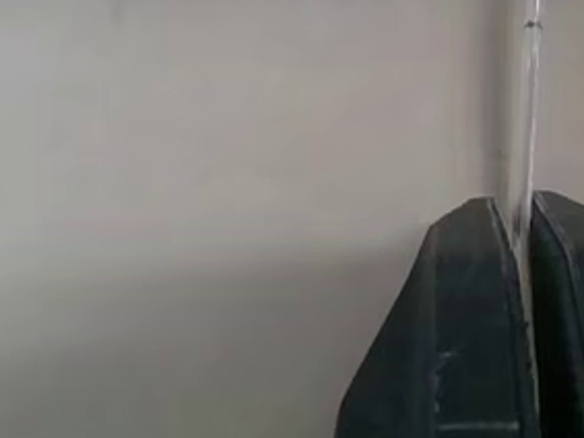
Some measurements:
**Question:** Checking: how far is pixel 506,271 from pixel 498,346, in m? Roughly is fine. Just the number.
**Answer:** 0.01

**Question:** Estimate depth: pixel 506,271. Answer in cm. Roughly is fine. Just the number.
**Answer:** 8

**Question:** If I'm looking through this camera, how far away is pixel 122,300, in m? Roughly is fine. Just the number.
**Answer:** 0.12

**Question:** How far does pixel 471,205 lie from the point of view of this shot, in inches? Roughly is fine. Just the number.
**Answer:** 4

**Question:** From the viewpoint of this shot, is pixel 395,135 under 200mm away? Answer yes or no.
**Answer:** Yes

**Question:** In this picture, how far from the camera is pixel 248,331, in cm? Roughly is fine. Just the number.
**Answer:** 11

